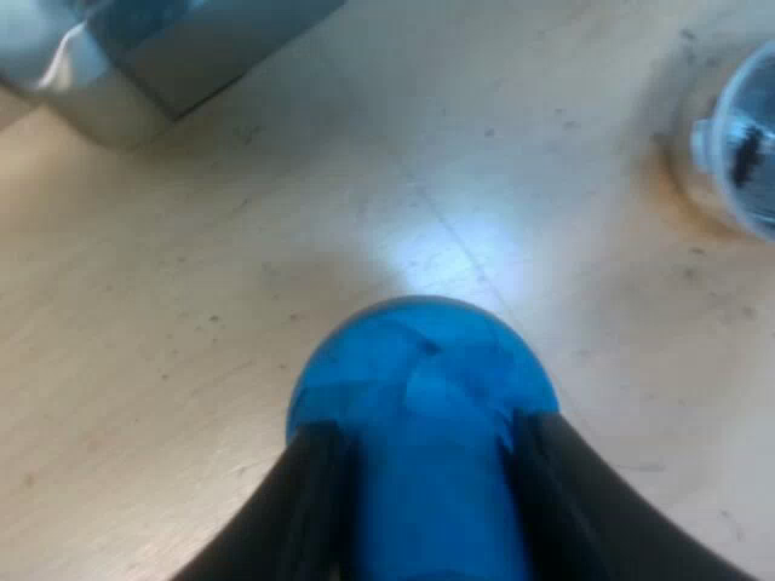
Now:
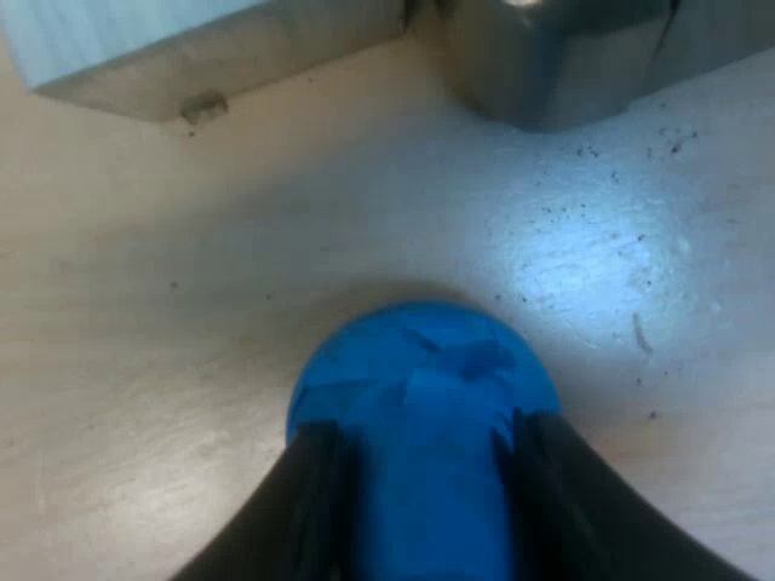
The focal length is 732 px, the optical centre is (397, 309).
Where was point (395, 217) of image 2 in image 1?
[77, 224]
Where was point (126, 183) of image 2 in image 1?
out of view
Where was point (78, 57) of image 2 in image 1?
out of view
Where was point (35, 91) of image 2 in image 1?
out of view
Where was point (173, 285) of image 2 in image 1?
out of view
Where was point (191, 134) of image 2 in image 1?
out of view
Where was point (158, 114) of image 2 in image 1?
out of view
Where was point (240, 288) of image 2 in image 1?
out of view
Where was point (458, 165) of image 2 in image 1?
[111, 180]
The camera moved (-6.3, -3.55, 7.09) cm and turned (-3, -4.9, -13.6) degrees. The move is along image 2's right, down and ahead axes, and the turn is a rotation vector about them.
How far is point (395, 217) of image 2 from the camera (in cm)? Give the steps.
Same point in image 1: (77, 224)
Lens distortion: small
Without the rotation = (77, 224) rotated by (3, 4.9, 13.6) degrees = (178, 124)
Parallax in x = 178 − 395 = -217 px
Pixels from centre = 178 − 397 = -219 px
Depth = (focal length × move right − pixels from centre × move ahead) / parallax = (732 × (-6.3) − (-219) × 7.09) / (-217) = (-4611.6 − (-1552.71)) / (-217) = -3058.89 / (-217) = 14.1 cm
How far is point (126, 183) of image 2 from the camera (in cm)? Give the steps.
Same point in image 1: out of view, so can't triangulate
Depth by eye ≈ 14.3 cm
